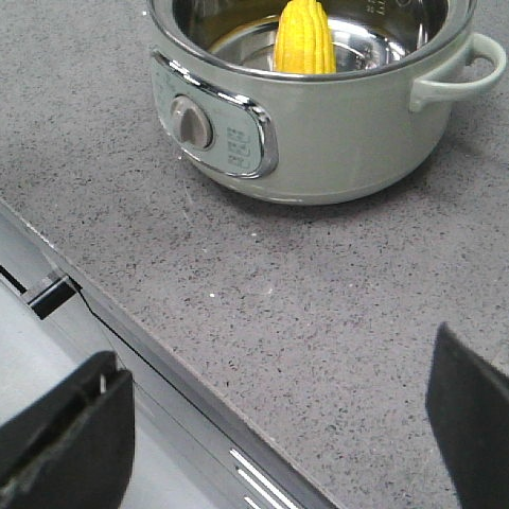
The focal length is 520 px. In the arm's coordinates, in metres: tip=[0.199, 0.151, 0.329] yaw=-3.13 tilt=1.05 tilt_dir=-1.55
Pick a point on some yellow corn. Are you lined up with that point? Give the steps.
Yellow corn: at (304, 37)
Going straight down, the gripper lands: below the image
Gap right in the image ≈ 0.025 m
Gap up in the image ≈ 0.334 m
Image right, in the arm's axes = (cos(yaw), sin(yaw)) = (cos(-3.13), sin(-3.13)) = (-1.000, -0.012)
Image up, in the arm's axes = (-sin(yaw), cos(yaw)) = (0.012, -1.000)
Move = gap right × image right + gap up × image up = 0.025 × (-1.000, -0.012) + 0.334 × (0.012, -1.000) = (-0.021, -0.334) m
Target = tip + move = (0.199, 0.151) + (-0.021, -0.334) = (0.178, -0.183) m
Distance to move = √((-0.021)² + (-0.334)²) = 0.335 m
Lined up (within 0.02 m)? 0.335 ≥ 0.02, so no
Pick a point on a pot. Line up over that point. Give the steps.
Pot: at (323, 150)
Going straight down, the gripper lands: below the image
Gap right in the image ≈ 0.032 m
Gap up in the image ≈ 0.226 m
Image right, in the arm's axes = (cos(yaw), sin(yaw)) = (cos(-3.13), sin(-3.13)) = (-1.000, -0.012)
Image up, in the arm's axes = (-sin(yaw), cos(yaw)) = (0.012, -1.000)
Move = gap right × image right + gap up × image up = 0.032 × (-1.000, -0.012) + 0.226 × (0.012, -1.000) = (-0.029, -0.226) m
Target = tip + move = (0.199, 0.151) + (-0.029, -0.226) = (0.170, -0.075) m
Distance to move = √((-0.029)² + (-0.226)²) = 0.228 m
Lined up before moving (within 0.02 m)? 0.228 ≥ 0.02, so no
